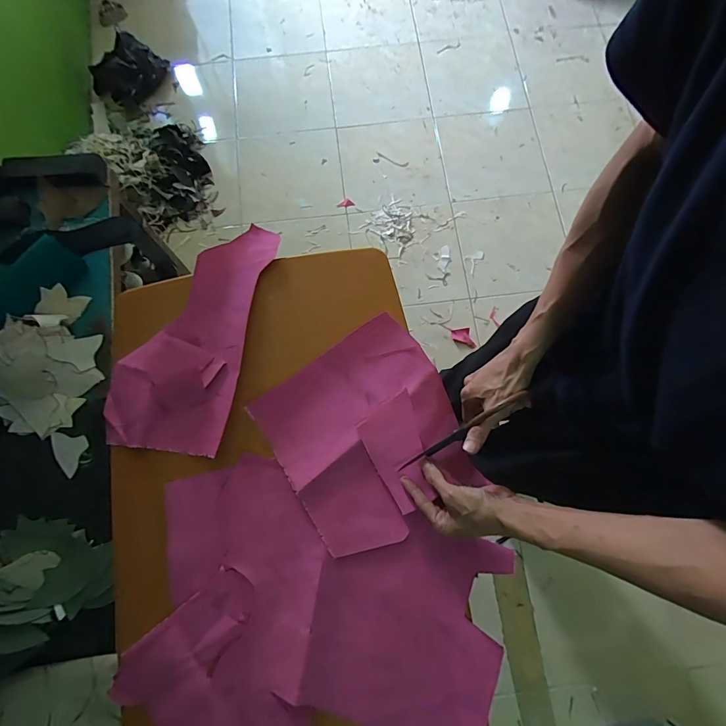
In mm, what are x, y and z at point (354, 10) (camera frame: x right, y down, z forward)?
(-40, -1571, 1770)

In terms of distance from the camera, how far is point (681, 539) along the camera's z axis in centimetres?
33.8

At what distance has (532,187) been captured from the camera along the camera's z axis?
62.73 inches

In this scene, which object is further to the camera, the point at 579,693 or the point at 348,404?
the point at 579,693

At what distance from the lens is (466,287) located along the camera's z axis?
4.799 ft

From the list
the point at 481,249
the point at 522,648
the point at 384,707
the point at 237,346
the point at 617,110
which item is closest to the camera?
the point at 384,707

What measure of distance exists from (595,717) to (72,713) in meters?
1.317

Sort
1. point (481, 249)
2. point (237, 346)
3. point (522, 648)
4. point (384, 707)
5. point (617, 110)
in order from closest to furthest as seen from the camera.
1. point (384, 707)
2. point (237, 346)
3. point (522, 648)
4. point (481, 249)
5. point (617, 110)

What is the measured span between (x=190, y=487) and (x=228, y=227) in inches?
47.77

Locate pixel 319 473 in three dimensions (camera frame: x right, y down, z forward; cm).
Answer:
(-6.3, 15.9, 57.0)

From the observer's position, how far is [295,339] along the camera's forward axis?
65.2 cm

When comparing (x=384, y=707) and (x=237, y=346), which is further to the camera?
(x=237, y=346)

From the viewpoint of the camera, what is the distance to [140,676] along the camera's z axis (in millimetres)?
520

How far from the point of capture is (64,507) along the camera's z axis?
0.666m

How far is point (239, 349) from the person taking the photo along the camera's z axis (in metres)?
0.637

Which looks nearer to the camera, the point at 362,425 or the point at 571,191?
the point at 362,425

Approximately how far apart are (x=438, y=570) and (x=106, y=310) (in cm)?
75.7

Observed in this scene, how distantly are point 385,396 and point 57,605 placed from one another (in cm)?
59.3

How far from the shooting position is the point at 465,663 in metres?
0.509

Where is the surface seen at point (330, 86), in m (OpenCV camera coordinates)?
(-0.135, -1.148, 1.648)

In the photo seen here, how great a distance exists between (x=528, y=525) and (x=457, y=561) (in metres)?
0.175

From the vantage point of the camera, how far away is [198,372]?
0.623 metres

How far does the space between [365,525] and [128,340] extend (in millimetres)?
516
